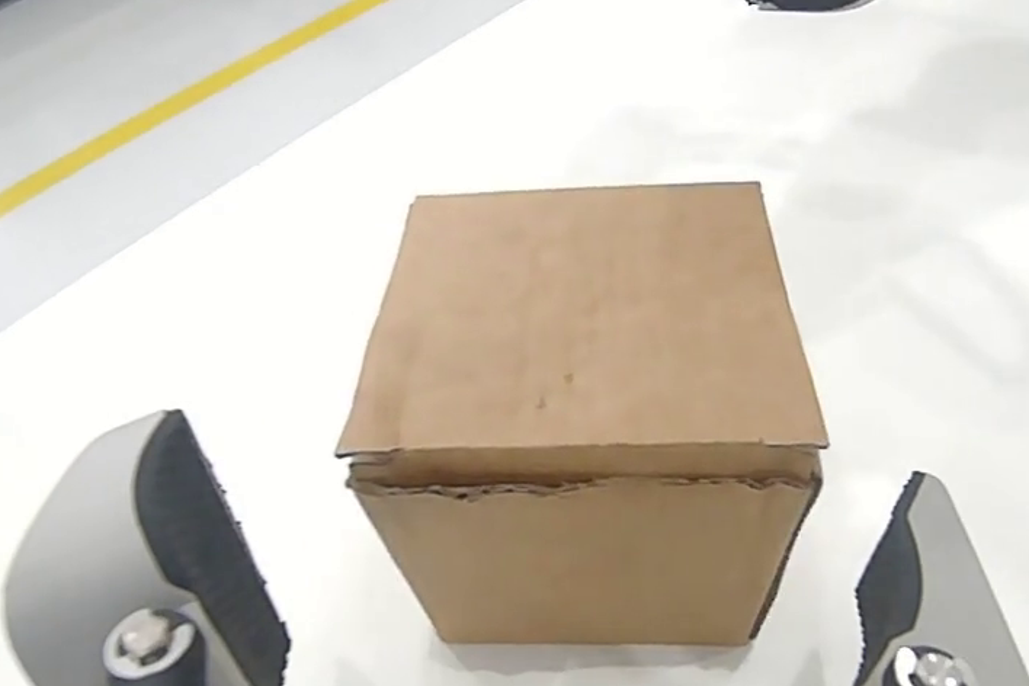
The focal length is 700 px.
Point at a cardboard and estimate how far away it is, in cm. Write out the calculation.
Location: (582, 438)
Opposite edges: (350, 414), (820, 414)
Apparent size = 820 - 350 = 470 px
Physical size ≈ 7.8 cm
Depth = focal length · physical size / apparent size = 700 · 7.8 / 470 = 11.6 cm
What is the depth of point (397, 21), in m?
1.846
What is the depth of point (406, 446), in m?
0.114
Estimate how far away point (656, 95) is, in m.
0.329
